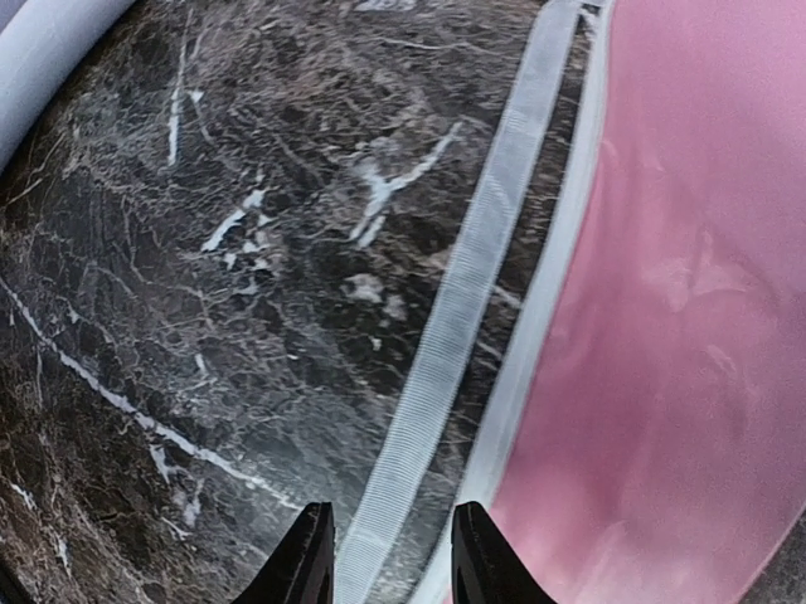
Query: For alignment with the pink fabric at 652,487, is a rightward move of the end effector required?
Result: Yes.
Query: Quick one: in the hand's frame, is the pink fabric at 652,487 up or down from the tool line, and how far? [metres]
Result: It's 0.038 m down in the gripper's frame.
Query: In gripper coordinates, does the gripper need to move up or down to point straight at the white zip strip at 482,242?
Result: Shift up.
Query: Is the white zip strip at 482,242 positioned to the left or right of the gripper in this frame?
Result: right
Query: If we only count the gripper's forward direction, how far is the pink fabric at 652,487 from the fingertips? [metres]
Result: 0.031 m from the fingertips.
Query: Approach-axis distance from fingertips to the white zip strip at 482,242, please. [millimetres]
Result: It's 100 mm.
